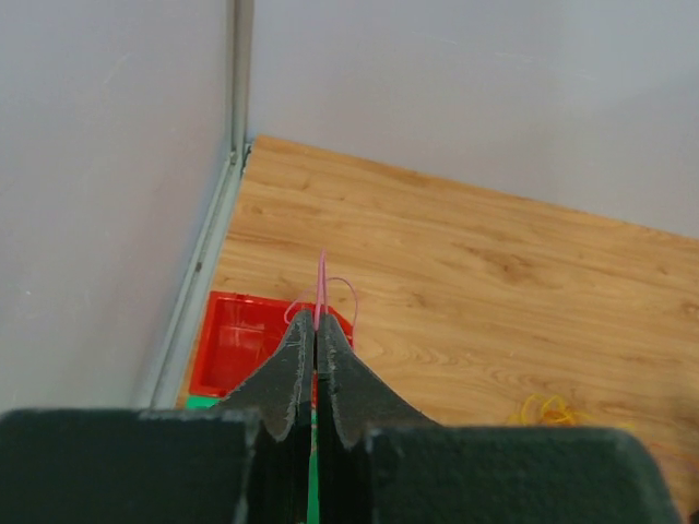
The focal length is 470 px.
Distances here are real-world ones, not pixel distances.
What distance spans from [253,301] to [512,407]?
1.200ft

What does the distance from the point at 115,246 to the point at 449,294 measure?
1.532ft

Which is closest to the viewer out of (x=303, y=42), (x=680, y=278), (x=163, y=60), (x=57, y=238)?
(x=57, y=238)

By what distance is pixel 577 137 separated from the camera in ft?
2.32

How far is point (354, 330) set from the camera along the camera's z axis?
0.63 metres

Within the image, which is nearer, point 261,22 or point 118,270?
point 118,270

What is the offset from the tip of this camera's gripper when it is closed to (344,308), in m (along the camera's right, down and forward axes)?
(0.003, 0.045, 0.498)

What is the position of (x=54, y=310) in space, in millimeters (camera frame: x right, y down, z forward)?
(-194, 32, 297)

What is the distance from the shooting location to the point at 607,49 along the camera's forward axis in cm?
59.3

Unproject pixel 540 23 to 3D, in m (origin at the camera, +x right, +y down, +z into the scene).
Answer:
(0.225, -0.283, 0.572)

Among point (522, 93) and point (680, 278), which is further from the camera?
point (680, 278)

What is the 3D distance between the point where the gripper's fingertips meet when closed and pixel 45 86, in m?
0.20

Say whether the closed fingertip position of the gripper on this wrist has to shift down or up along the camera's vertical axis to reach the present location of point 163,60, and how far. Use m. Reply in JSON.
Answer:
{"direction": "up", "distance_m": 0.191}

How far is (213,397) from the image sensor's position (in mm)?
476

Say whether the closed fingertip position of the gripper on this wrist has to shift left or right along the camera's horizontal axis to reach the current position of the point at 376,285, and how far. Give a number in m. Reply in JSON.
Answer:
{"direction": "right", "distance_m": 0.048}

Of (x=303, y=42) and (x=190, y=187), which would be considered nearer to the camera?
(x=190, y=187)

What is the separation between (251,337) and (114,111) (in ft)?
1.04

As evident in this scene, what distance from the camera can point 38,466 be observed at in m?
0.03

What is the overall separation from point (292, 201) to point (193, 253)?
0.544 feet

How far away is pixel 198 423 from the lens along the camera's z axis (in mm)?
32

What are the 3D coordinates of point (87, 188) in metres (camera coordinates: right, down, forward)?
(-0.178, -0.050, 0.309)

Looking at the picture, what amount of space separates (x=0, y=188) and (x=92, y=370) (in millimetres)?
217

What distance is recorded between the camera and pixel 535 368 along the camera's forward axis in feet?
2.18

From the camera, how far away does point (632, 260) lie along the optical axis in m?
0.81

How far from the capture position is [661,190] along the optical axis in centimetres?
77.8

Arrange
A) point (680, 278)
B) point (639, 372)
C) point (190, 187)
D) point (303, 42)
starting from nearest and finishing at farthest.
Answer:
point (190, 187) → point (303, 42) → point (639, 372) → point (680, 278)

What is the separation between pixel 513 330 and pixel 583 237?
0.24m
